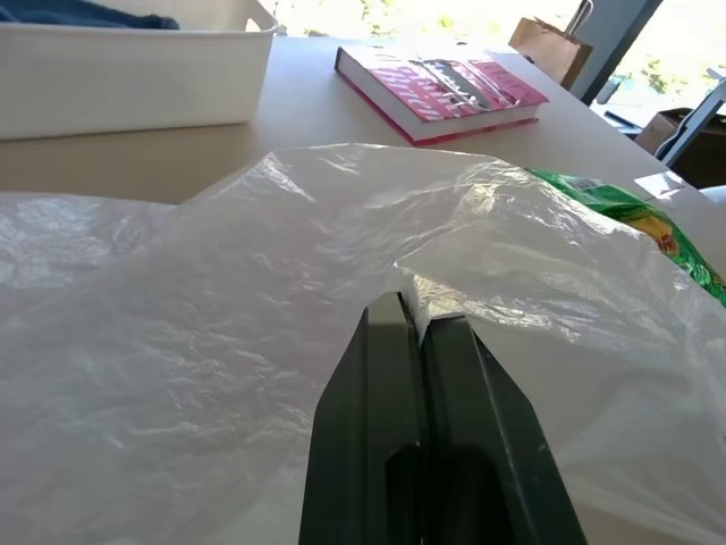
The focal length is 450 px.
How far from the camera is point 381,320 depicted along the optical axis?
0.250 feet

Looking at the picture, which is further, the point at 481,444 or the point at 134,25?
the point at 134,25

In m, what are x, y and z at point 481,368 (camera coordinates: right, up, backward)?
(0.018, -0.014, -0.066)

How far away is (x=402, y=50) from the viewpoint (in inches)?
23.47

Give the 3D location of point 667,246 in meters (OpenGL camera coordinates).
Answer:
(0.253, 0.023, -0.366)

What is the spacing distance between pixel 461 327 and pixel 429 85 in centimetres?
52.5

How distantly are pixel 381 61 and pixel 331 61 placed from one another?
0.070m

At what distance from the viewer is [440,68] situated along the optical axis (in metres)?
0.580

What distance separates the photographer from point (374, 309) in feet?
0.261

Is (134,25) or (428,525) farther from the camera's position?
(134,25)

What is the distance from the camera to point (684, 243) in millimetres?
376

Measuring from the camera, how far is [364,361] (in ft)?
0.221

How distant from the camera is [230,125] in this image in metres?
0.417

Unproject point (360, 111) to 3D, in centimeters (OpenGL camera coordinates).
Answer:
(-0.2, 18.4, -50.4)

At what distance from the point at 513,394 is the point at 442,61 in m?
0.621

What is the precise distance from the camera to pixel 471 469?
5.5cm

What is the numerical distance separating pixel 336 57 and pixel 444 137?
0.584 feet

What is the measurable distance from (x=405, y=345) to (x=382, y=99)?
0.501 m

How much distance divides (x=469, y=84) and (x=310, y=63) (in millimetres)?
203

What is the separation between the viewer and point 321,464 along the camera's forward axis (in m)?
0.056
